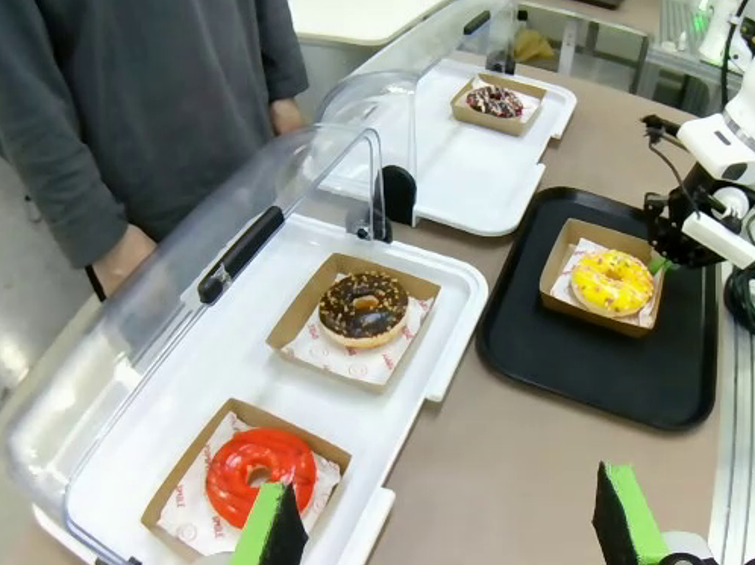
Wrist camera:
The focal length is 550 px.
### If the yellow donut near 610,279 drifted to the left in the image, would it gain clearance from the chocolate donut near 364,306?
no

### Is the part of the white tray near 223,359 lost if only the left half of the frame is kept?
no

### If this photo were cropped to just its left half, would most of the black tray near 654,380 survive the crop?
no

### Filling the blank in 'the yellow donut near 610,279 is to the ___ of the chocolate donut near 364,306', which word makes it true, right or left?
right

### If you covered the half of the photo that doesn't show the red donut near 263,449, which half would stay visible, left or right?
left

